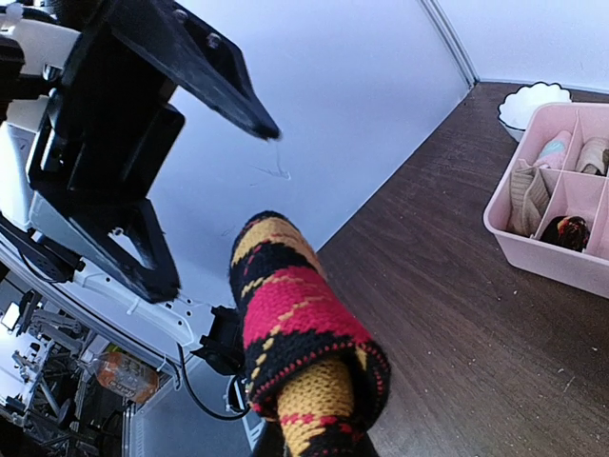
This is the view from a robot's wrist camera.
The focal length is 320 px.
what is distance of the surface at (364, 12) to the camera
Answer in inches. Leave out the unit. 22.1
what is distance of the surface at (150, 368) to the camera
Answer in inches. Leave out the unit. 27.8
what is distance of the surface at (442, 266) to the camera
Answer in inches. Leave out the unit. 16.7
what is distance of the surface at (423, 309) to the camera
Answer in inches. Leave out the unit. 15.7
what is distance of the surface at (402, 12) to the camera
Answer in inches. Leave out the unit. 23.1
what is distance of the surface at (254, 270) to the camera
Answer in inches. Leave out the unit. 3.4
